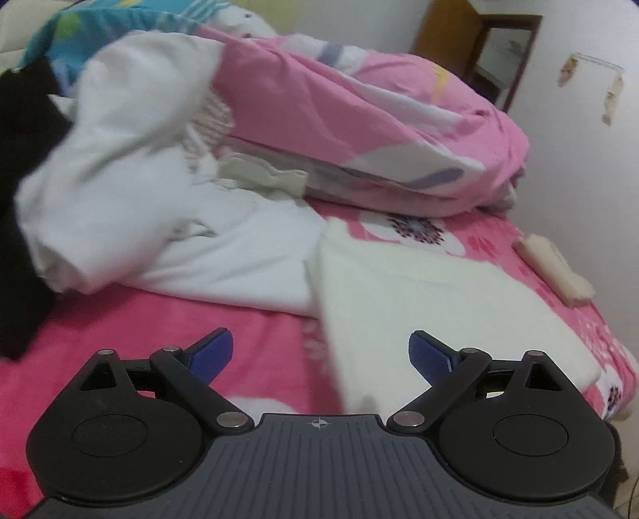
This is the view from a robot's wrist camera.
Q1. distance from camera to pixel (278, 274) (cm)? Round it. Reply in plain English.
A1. The camera is separated from pixel (278, 274) by 28 cm.

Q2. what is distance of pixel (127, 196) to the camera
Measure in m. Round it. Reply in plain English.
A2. The estimated depth of pixel (127, 196) from the camera is 0.20 m.

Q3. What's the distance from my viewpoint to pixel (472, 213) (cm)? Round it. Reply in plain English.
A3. The z-distance from the camera to pixel (472, 213) is 79 cm.

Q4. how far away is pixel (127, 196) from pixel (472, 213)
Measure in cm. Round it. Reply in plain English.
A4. The estimated distance from pixel (127, 196) to pixel (472, 213) is 85 cm.

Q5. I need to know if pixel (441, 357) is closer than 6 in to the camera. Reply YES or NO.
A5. YES

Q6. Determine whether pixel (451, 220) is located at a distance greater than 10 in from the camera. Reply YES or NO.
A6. YES

